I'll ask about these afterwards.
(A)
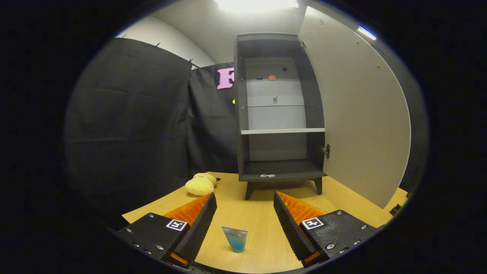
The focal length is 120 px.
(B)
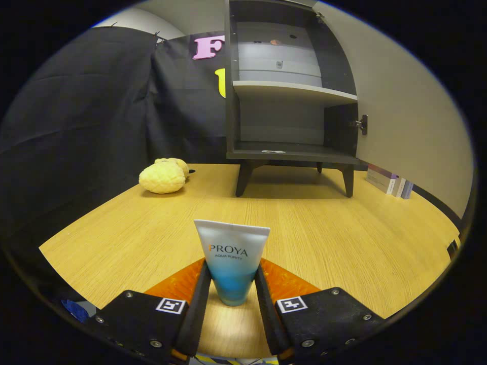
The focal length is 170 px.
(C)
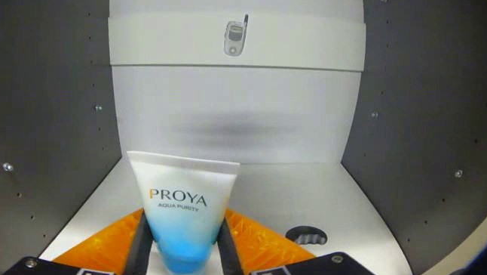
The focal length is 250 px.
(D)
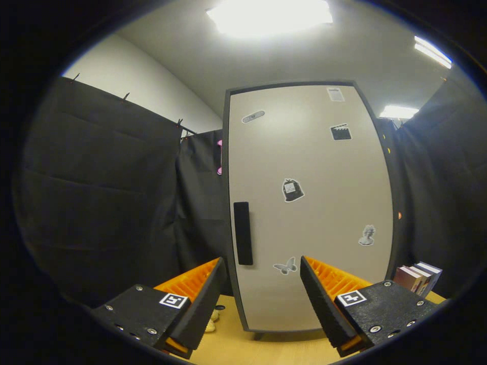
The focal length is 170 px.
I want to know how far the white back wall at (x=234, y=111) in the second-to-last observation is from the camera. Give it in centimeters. ~32.1 centimetres
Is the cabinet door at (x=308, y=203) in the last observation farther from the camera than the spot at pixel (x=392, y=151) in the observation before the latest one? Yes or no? Yes
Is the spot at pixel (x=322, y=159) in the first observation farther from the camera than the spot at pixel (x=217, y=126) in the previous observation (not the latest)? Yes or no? Yes
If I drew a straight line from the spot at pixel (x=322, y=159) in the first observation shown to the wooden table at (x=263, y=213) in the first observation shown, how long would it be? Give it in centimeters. ~33.2 centimetres
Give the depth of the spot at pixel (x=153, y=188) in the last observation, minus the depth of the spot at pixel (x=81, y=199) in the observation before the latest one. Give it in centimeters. 90.6 centimetres
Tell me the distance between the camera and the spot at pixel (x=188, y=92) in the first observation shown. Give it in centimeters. ~109.7 centimetres
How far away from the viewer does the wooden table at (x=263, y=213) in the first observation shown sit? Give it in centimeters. ~36.9 centimetres
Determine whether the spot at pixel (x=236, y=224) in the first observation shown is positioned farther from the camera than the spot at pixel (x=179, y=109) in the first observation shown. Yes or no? No
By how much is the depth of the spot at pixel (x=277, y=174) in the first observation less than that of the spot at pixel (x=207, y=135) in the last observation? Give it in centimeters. 98.6 centimetres
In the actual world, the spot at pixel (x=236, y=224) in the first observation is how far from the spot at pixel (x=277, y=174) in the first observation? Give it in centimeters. ~25.7 centimetres
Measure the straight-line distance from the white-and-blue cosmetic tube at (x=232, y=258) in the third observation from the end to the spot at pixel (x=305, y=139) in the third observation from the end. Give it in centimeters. ~59.4 centimetres
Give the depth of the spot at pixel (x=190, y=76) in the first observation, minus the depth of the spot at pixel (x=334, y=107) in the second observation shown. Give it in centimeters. 68.3 centimetres
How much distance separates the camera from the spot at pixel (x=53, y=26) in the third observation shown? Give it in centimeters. ~14.8 centimetres
